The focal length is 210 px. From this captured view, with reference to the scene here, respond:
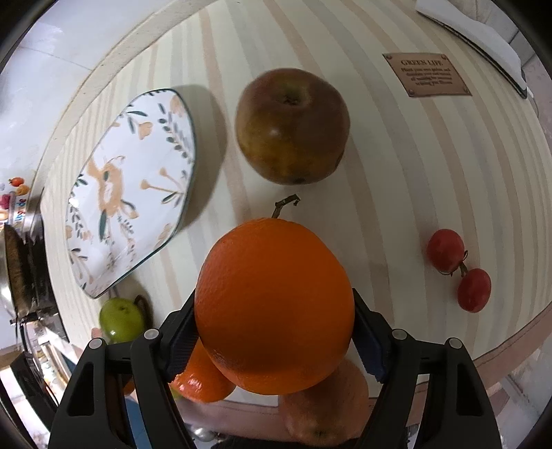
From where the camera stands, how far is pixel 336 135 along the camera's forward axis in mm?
89

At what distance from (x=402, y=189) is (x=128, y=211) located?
0.764 ft

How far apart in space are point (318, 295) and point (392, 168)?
0.325 ft

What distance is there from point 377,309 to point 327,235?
0.203 ft

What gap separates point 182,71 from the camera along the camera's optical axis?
6.29 inches

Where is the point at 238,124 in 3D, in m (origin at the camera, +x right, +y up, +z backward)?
(-0.018, 0.056, -0.097)

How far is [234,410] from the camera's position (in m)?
0.164

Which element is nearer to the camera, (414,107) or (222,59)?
(414,107)

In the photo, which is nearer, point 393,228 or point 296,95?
point 296,95

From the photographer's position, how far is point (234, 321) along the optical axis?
7.2 centimetres

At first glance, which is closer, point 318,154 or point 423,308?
point 318,154

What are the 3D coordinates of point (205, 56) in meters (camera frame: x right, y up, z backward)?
(-0.070, 0.180, -0.152)

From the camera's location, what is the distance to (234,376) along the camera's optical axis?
0.256 feet

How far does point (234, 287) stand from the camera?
7.4cm

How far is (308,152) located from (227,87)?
0.119m

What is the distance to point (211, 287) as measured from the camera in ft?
0.256

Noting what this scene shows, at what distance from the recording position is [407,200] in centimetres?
11.7

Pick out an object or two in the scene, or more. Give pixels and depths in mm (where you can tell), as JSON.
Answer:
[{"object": "brown label", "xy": [426, 74]}, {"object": "reddish-brown apple", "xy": [293, 126], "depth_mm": 83}, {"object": "green apple", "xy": [120, 319], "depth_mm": 152}, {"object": "empty floral plate", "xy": [131, 193], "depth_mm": 172}]
